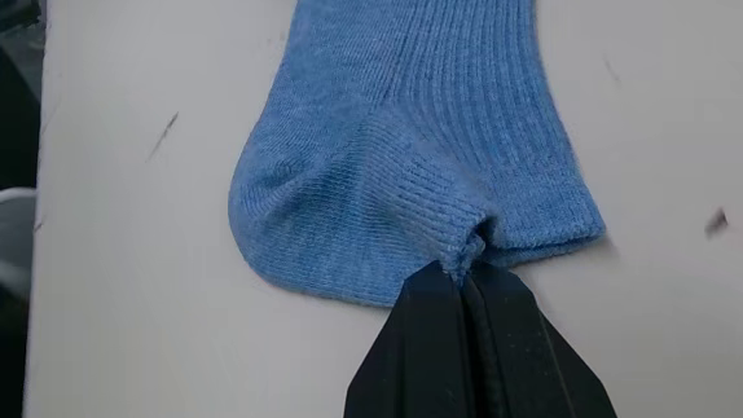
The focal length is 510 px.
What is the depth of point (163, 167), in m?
0.147
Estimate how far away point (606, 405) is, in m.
0.063
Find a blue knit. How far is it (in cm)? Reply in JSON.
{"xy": [407, 146], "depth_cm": 11.4}
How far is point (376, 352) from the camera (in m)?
0.071
